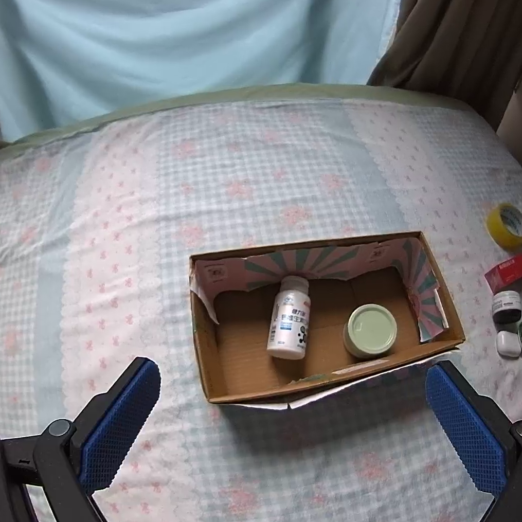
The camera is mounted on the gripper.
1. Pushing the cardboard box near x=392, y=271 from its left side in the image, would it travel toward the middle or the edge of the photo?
The edge.
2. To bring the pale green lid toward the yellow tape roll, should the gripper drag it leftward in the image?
No.
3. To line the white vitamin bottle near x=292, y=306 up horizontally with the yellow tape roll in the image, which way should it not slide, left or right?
Left.
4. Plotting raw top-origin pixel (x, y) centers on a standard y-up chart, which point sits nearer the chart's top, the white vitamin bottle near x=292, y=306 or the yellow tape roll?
The white vitamin bottle.
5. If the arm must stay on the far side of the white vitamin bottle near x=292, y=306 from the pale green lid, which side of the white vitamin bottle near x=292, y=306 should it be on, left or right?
Left.
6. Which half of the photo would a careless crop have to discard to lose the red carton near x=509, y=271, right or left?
Right.
